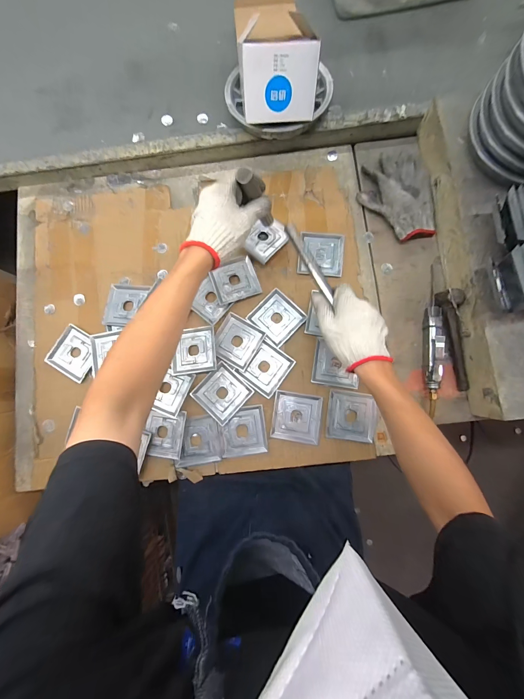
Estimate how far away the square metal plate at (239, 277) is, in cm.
54.3
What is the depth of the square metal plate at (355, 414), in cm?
49.9
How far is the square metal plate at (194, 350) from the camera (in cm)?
52.0
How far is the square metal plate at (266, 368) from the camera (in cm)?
52.0
